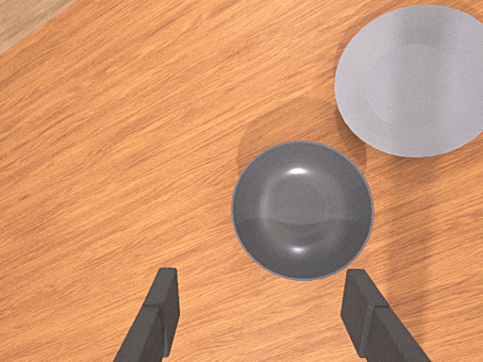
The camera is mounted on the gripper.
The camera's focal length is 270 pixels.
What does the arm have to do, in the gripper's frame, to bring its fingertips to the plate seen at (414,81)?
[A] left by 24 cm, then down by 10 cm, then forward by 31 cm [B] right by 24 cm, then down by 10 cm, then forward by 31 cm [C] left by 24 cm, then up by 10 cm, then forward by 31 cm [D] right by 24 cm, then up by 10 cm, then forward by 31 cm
[D] right by 24 cm, then up by 10 cm, then forward by 31 cm
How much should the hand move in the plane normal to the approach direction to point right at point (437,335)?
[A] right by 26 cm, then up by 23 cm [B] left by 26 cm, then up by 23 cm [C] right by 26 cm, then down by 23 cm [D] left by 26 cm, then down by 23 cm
[C] right by 26 cm, then down by 23 cm
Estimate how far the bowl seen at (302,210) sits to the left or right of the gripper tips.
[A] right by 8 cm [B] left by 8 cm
[A] right by 8 cm
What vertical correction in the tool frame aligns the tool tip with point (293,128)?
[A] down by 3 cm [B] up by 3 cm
[B] up by 3 cm
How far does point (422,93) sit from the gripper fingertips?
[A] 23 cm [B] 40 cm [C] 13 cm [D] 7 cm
[B] 40 cm
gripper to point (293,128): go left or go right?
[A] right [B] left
[A] right
